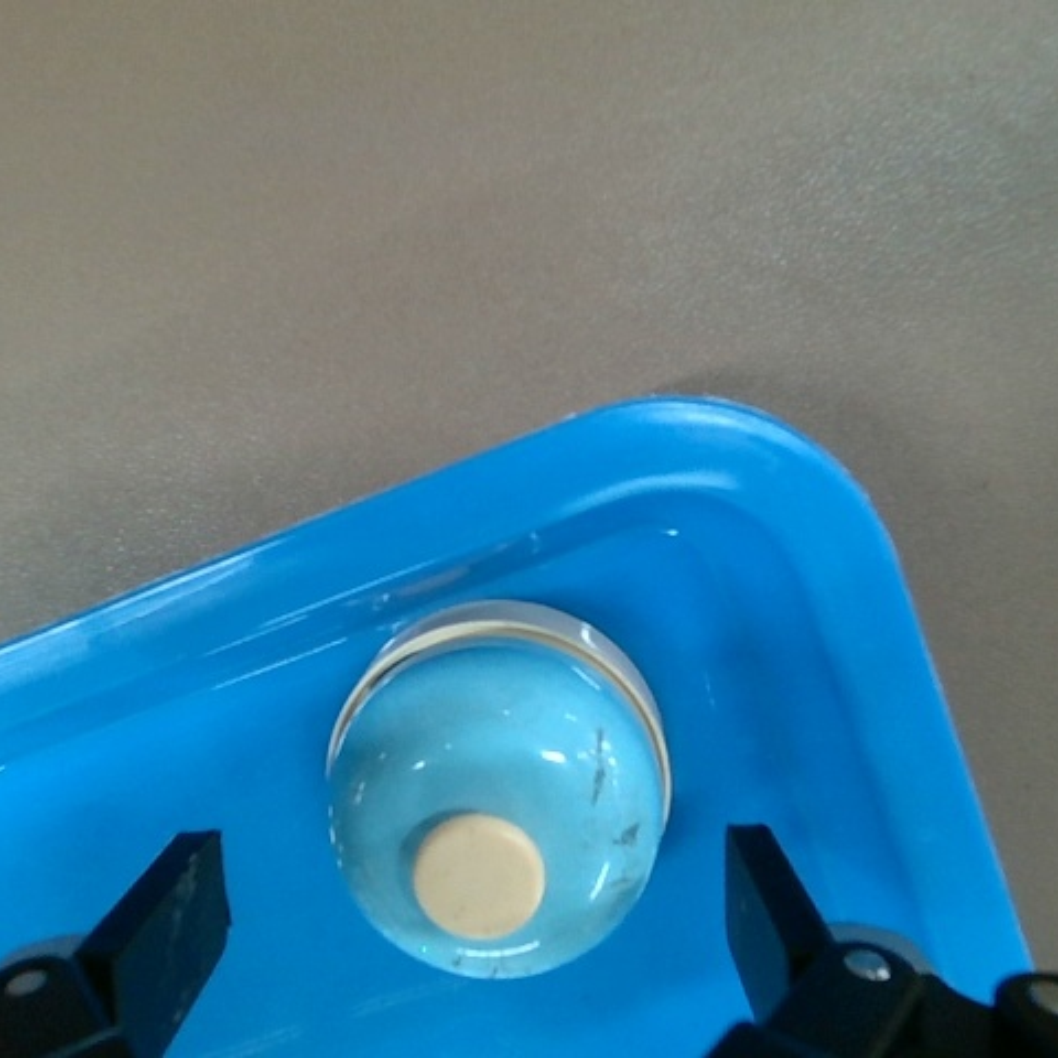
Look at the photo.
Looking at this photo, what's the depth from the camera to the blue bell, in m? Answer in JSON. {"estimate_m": 0.129}
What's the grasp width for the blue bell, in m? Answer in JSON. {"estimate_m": 0.057}
